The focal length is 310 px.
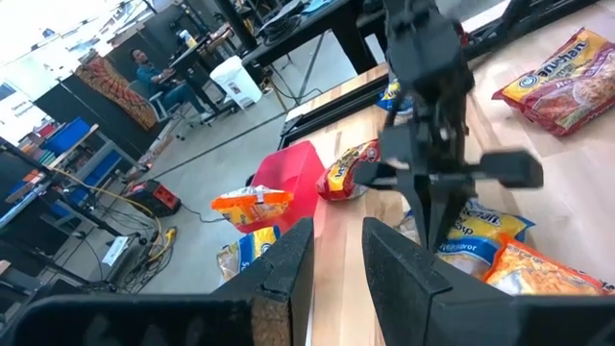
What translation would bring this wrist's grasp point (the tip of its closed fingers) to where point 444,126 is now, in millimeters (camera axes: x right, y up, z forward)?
(118, 66, 185)

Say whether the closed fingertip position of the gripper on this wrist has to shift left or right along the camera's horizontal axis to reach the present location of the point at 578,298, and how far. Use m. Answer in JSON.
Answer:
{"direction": "right", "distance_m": 0.021}

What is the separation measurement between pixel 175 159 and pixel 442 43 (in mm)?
5020

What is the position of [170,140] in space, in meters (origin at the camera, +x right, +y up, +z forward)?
(-2.510, 0.631, 5.580)

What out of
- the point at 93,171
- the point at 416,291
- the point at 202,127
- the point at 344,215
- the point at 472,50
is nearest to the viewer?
the point at 416,291

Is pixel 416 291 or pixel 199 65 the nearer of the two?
pixel 416 291

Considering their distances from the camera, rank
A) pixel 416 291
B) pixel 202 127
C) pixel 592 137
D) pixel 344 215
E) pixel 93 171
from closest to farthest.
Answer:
pixel 416 291, pixel 592 137, pixel 344 215, pixel 93 171, pixel 202 127

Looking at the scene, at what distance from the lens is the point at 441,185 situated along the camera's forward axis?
0.311 meters

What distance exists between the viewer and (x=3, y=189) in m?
3.057

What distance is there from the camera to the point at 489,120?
45.5cm

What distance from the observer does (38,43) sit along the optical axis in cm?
446.8

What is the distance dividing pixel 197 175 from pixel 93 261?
54.42 inches

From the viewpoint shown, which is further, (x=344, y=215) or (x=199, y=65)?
(x=199, y=65)

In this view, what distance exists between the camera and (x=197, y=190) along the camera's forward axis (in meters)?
3.402

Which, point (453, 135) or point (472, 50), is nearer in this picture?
point (453, 135)

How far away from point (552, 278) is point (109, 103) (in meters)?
5.954

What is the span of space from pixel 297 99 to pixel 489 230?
10.334 ft

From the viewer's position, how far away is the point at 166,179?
428.9cm

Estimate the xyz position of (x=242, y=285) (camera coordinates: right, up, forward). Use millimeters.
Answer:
(-13, -22, 61)

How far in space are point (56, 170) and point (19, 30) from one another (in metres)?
3.155

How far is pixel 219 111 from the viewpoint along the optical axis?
189.58 inches

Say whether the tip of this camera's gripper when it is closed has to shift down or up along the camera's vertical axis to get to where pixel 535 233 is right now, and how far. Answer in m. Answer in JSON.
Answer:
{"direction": "down", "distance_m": 0.039}

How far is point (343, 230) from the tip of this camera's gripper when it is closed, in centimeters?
37.1

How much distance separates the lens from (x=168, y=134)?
554.2 centimetres

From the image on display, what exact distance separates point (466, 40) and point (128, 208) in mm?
4124

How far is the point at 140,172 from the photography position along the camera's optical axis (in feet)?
15.808

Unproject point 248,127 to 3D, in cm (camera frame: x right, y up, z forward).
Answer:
(-77.4, 60.9, 390.8)
